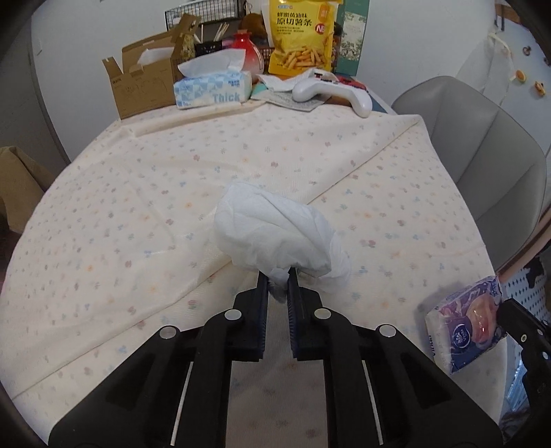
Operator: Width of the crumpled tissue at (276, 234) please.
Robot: 0.047m
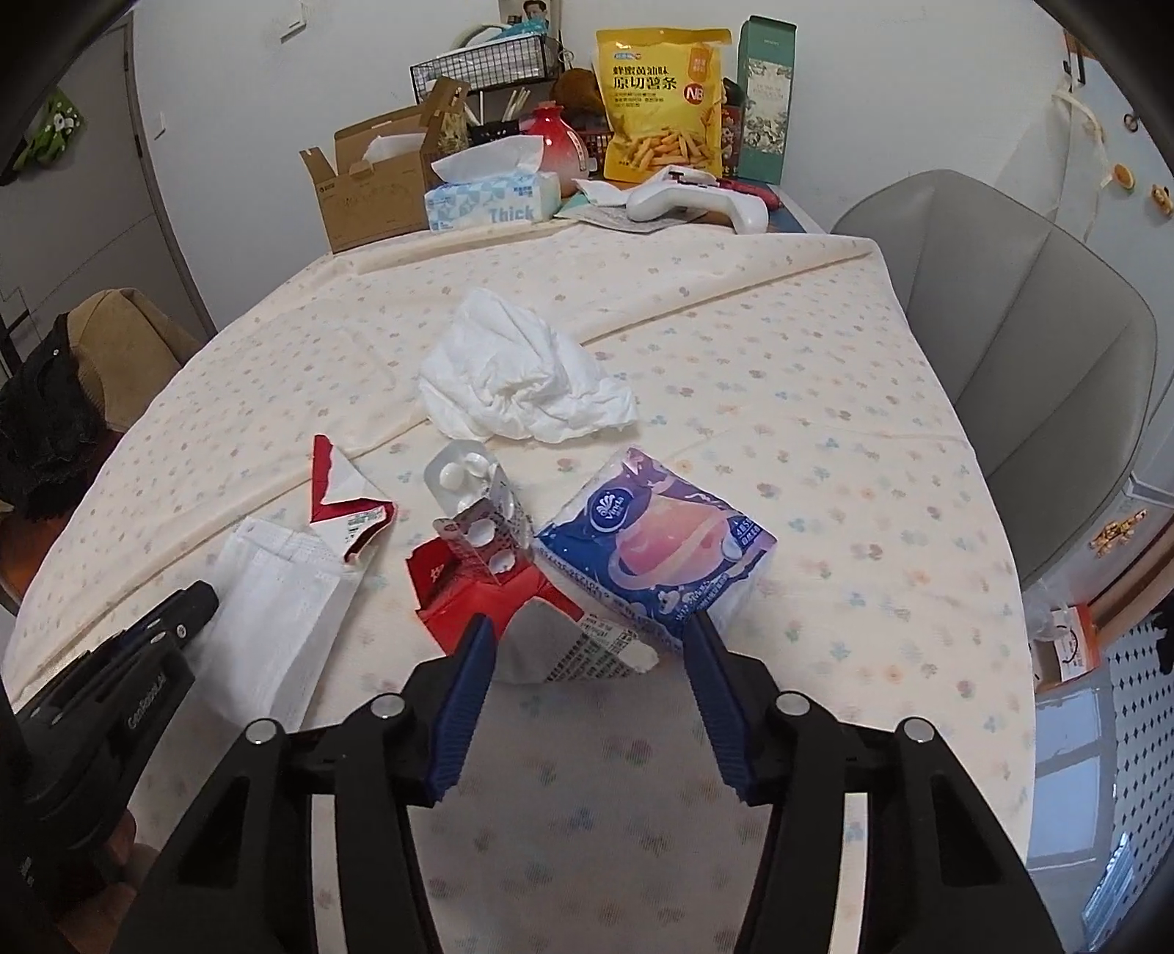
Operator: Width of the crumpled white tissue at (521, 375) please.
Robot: 0.056m
